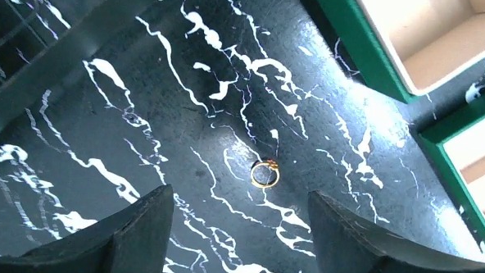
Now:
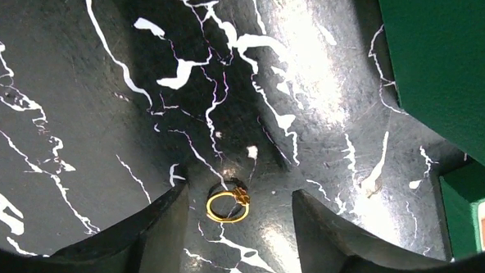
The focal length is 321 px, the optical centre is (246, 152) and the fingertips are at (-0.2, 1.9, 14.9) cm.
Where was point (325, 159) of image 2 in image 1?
[326, 132]
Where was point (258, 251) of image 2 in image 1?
[294, 210]
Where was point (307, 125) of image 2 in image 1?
[307, 109]
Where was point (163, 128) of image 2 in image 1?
[216, 125]
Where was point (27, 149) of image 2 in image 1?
[141, 150]
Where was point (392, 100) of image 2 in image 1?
[361, 84]
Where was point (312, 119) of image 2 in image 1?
[309, 105]
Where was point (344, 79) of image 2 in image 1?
[323, 75]
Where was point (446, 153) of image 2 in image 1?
[417, 115]
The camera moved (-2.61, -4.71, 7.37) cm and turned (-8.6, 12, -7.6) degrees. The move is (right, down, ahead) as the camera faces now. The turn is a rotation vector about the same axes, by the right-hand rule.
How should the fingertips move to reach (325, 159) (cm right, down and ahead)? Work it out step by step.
In image 1: (326, 132)
Lens distortion: small
Corrected for the turn = (326, 132) rotated by (8.6, -12, 7.6) degrees = (263, 90)
Shift in y = 90 - 159 = -69 px
Pixels from centre = 90 - 152 = -62 px
Depth = (focal length × move down - pixels from centre × move ahead) / shift = (321 × (-4.71) - (-62) × 7.37) / (-69) = (-1511.91 - (-456.94)) / (-69) = -1054.97 / (-69) = 15.3 cm
Right of the camera = (x - centre x) × depth / focal length = (325 - 246) × 15.3 / 321 = 3.8 cm
Down from the camera = (y - centre y) × depth / focal length = (159 - 152) × 15.3 / 321 = 0.3 cm
From the fingertips = (right, down, depth) - fingertips = (3.8, 0.3, 15.3) - (-0.2, 1.9, 14.9) = (4.0, -1.6, 0.4) cm
If I closed now, would that point be between the fingertips? maybe
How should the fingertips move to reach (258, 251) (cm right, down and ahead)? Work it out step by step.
In image 1: (294, 210)
Lens distortion: small
Corrected for the turn = (294, 210) rotated by (8.6, -12, 7.6) degrees = (222, 162)
Shift in y = 162 - 251 = -89 px
Pixels from centre = 162 - 152 = 10 px
Depth = (focal length × move down - pixels from centre × move ahead) / shift = (321 × (-4.71) - 10 × 7.37) / (-89) = (-1511.91 - 73.7) / (-89) = -1585.61 / (-89) = 17.8 cm
Right of the camera = (x - centre x) × depth / focal length = (258 - 246) × 17.8 / 321 = 0.7 cm
Down from the camera = (y - centre y) × depth / focal length = (251 - 152) × 17.8 / 321 = 5.5 cm
From the fingertips = (right, down, depth) - fingertips = (0.7, 5.5, 17.8) - (-0.2, 1.9, 14.9) = (0.9, 3.6, 2.9) cm
If I closed now, would that point be between the fingertips? no
